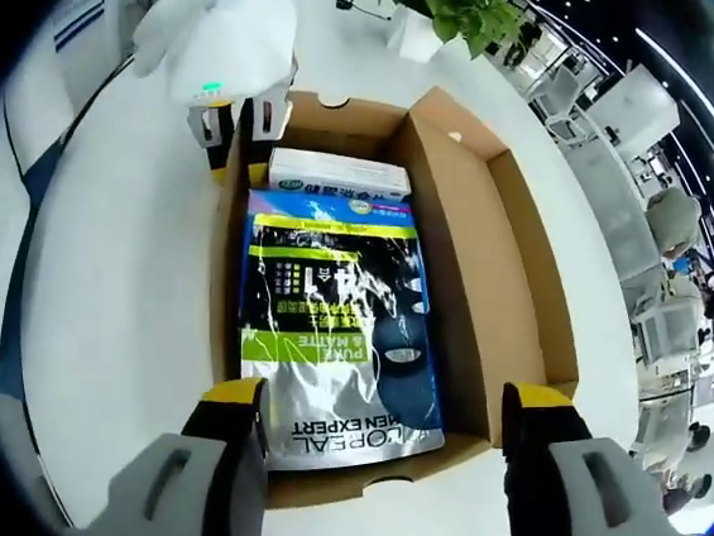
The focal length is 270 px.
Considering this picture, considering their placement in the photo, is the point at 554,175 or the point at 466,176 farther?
the point at 554,175

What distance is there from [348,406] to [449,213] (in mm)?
156

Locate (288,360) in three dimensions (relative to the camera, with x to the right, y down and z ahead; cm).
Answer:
(-4.1, 5.5, 14.8)

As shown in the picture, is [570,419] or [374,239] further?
[374,239]

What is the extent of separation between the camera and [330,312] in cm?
16.7

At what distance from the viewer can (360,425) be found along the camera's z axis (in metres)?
0.142

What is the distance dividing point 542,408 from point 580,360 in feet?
1.348

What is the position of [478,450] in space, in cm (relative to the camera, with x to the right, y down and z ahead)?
(7.6, 11.8, 13.0)

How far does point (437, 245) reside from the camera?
198mm

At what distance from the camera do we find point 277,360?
14.6 cm

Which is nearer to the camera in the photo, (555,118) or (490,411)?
(490,411)

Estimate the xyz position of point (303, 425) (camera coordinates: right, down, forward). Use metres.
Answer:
(-0.032, 0.091, 0.133)

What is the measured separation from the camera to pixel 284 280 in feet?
0.546

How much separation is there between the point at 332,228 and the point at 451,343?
0.393 ft

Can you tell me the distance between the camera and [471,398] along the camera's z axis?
158mm

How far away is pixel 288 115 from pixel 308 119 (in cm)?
4.3

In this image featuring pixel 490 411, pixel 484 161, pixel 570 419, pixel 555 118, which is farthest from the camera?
pixel 555 118

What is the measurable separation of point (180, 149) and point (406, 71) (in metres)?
0.459

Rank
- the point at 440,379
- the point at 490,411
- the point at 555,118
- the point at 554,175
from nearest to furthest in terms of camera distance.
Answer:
the point at 490,411 < the point at 440,379 < the point at 554,175 < the point at 555,118

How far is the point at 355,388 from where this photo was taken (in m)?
0.152

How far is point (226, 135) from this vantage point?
179 mm

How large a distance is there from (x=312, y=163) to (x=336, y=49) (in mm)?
403

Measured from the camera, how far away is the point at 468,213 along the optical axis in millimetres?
216
